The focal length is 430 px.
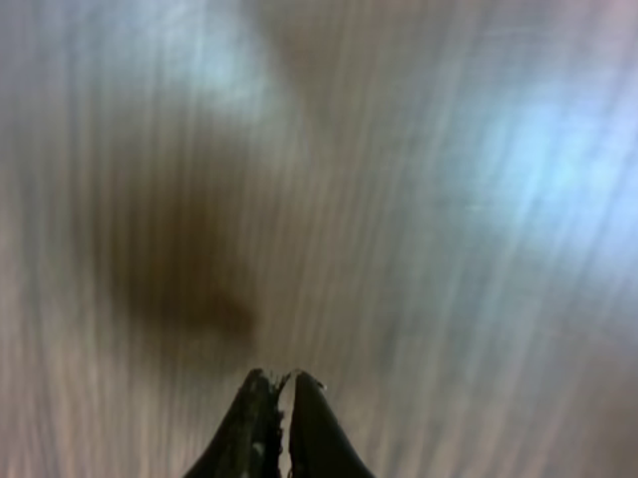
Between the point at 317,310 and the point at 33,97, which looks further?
the point at 317,310

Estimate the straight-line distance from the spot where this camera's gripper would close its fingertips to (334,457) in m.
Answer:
0.036

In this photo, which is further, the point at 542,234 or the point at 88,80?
the point at 542,234

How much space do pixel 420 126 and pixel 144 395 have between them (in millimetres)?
103

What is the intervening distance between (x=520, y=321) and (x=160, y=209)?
0.319ft

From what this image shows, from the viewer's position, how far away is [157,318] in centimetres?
11.1

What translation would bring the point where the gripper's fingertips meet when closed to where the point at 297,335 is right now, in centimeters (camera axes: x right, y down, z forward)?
(0.0, -0.9, 2.1)

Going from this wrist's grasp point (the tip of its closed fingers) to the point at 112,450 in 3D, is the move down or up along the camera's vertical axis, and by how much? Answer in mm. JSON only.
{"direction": "down", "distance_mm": 30}

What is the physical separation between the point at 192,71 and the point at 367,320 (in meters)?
0.074

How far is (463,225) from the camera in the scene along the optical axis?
0.106m

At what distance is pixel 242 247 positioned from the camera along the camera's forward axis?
0.344ft

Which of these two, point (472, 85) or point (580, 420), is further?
point (580, 420)

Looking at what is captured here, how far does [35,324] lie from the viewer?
0.109 m

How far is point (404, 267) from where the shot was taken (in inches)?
4.32

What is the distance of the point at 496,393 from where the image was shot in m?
0.127

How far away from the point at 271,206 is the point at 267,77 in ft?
0.094

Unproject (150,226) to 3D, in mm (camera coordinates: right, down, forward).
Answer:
(-40, -3, 101)

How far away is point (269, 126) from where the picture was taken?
9.4cm

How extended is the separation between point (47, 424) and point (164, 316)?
0.054 metres

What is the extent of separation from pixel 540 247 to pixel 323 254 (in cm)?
5.4

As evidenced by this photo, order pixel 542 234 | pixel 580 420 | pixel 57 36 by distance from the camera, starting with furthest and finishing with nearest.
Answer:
pixel 580 420 → pixel 542 234 → pixel 57 36

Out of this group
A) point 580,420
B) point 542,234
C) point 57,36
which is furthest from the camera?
point 580,420

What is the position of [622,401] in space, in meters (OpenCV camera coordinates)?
(0.088, 0.047, 0.130)

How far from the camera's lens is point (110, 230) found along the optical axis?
0.331 ft

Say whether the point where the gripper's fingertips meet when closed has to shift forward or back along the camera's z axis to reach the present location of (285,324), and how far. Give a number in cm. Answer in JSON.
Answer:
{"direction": "forward", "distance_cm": 1.9}

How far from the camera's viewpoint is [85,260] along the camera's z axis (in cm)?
10.3

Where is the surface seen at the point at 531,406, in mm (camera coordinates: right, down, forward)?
(62, 49, 129)
